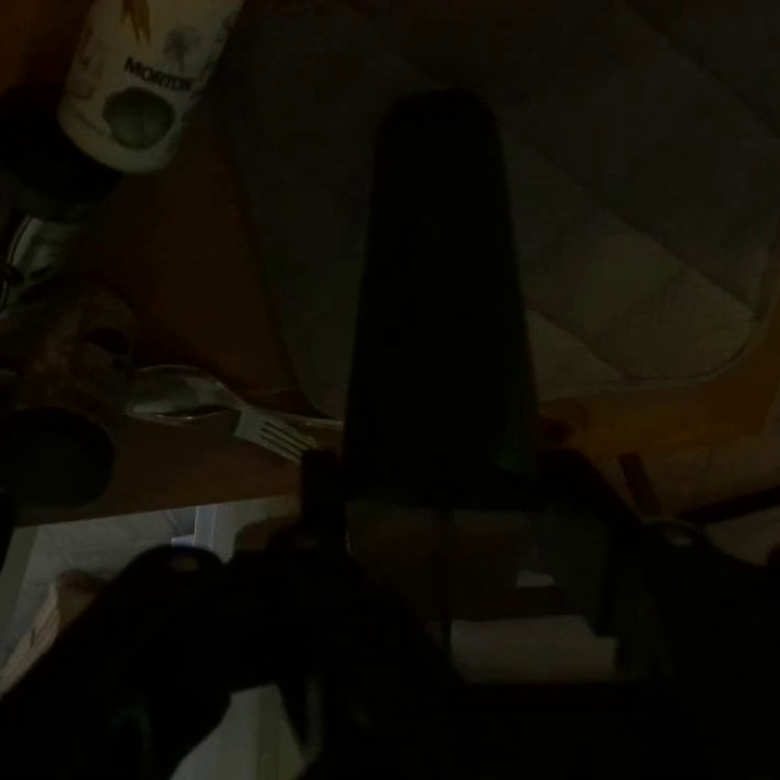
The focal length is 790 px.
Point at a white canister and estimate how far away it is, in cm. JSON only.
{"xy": [150, 47], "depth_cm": 23.0}
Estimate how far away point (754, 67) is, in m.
0.265
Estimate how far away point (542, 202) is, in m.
0.303
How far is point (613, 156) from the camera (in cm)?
28.9
